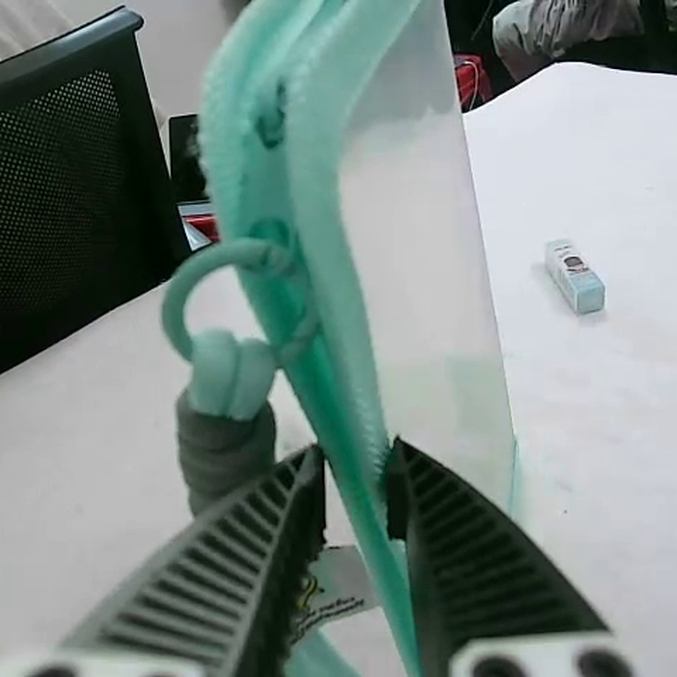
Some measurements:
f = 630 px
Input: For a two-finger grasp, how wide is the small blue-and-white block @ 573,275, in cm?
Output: around 2.1cm
